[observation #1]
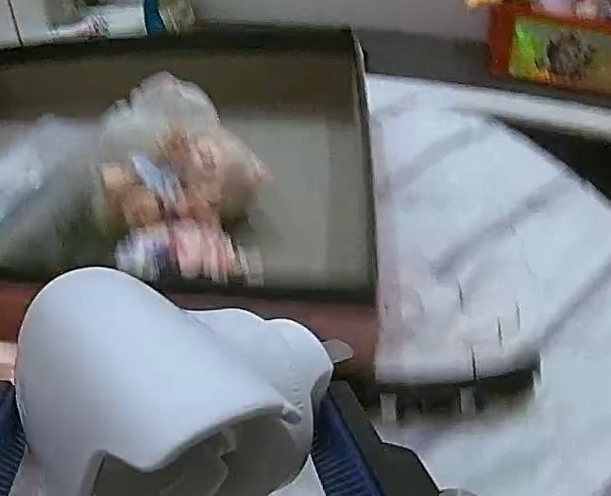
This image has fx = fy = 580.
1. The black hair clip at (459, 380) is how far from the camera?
About 0.207 meters
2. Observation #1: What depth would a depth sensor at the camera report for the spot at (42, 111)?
About 0.389 meters
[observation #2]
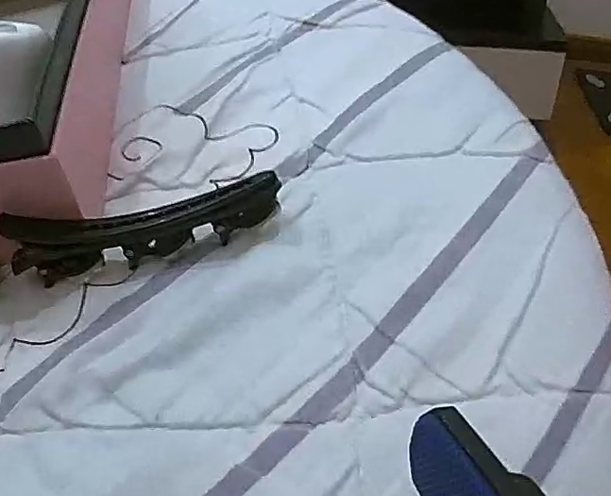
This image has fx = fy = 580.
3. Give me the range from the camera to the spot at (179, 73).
About 0.256 meters
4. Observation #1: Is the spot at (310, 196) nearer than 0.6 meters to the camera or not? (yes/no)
Yes
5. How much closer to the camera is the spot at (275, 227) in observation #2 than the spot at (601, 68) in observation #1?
0.889 meters
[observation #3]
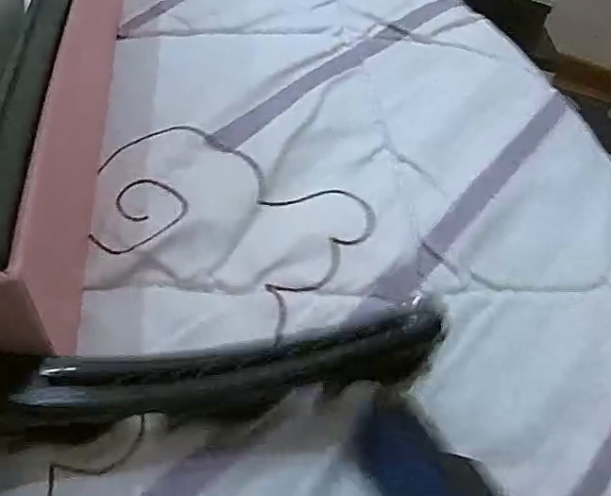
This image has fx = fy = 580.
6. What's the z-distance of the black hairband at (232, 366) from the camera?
About 0.103 meters
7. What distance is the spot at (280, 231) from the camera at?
About 0.138 meters
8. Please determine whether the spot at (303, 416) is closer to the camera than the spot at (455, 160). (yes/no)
Yes
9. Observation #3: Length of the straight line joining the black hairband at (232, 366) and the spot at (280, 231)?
About 0.044 meters
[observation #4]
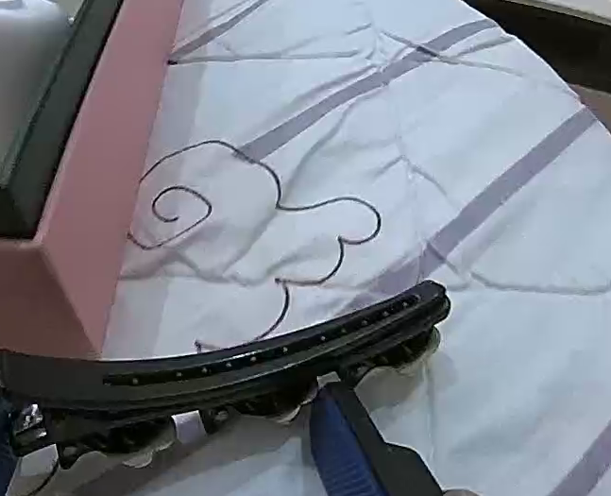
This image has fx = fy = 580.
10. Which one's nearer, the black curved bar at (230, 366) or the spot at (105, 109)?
The black curved bar at (230, 366)
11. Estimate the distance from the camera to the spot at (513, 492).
About 0.114 meters
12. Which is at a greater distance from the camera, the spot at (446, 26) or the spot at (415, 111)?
The spot at (446, 26)
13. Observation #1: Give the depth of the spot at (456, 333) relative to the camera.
About 0.242 meters
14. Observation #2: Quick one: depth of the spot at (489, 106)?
About 0.238 meters
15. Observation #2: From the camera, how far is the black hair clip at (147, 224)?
About 0.180 meters
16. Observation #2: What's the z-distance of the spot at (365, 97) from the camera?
About 0.237 meters
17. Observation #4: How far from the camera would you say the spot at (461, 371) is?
About 0.132 meters
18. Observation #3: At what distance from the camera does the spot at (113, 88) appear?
About 0.160 meters
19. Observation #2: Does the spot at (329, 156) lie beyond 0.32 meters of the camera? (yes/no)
No
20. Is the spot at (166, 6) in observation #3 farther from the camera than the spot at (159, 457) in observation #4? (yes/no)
Yes
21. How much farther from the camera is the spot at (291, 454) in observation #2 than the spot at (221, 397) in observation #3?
0.046 meters
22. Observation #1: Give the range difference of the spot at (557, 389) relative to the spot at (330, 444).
About 0.117 meters
